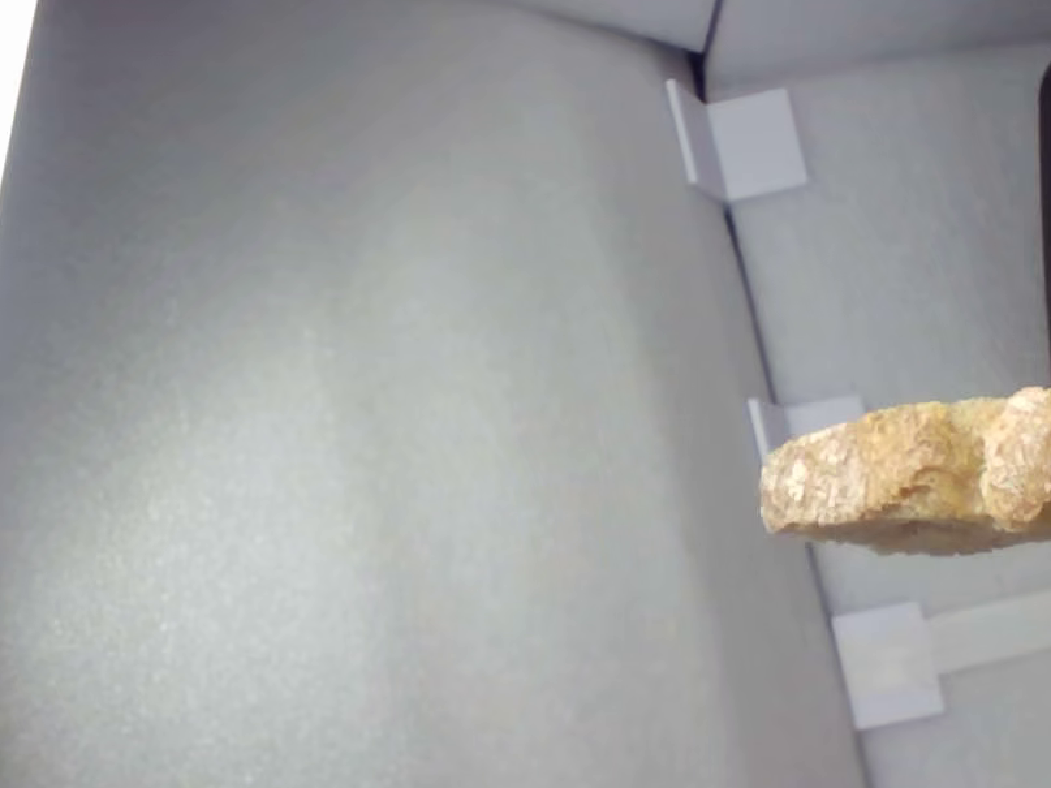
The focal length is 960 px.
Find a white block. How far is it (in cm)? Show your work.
Position in the image: (884, 651)
Opposite edges: (876, 609), (900, 721)
Size in the image = √((900 - 876)² + (721 - 609)²) = 115 px
Physical size ≈ 8.0 cm
Depth = focal length × physical size / size in the image = 960 × 8.0 / 115 = 66.8 cm
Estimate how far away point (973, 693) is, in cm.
69.3
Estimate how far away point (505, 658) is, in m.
0.46
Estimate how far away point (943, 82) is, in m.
0.78
